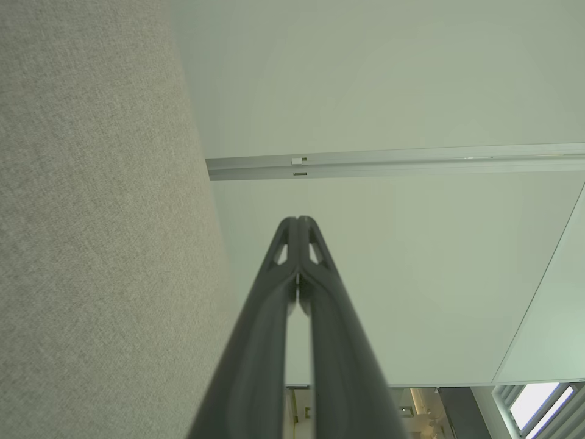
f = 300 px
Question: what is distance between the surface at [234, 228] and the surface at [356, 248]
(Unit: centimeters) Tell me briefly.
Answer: The estimated distance from the surface at [356, 248] to the surface at [234, 228] is 35.9 centimeters.

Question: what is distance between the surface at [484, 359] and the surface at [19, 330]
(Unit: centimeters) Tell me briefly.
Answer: The estimated distance from the surface at [19, 330] to the surface at [484, 359] is 138.3 centimeters.

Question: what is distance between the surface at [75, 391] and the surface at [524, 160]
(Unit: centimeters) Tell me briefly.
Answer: The estimated distance from the surface at [524, 160] to the surface at [75, 391] is 90.9 centimeters.

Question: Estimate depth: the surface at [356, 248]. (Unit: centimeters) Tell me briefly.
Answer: Relative to the camera, the surface at [356, 248] sits at a depth of 87.2 centimeters.

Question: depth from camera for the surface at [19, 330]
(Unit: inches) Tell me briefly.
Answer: The range from the camera to the surface at [19, 330] is 5.6 inches.

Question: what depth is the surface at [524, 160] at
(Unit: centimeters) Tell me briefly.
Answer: Along the camera's viewing axis, the surface at [524, 160] is 70.6 centimeters out.

